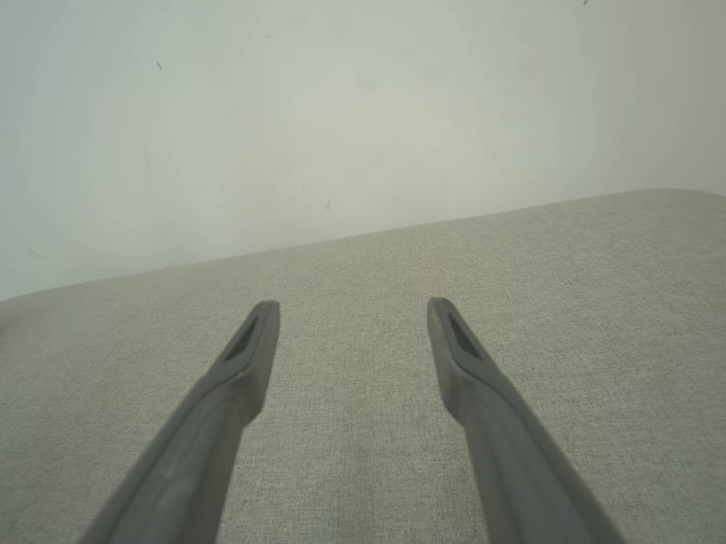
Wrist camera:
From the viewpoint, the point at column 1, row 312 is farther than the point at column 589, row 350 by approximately 27 centimetres.
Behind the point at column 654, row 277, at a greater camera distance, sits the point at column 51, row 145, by 36 centimetres.
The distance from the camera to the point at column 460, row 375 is 8 centimetres.
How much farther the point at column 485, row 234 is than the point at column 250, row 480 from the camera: 20 centimetres.
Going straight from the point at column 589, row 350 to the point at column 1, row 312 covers 69 centimetres.
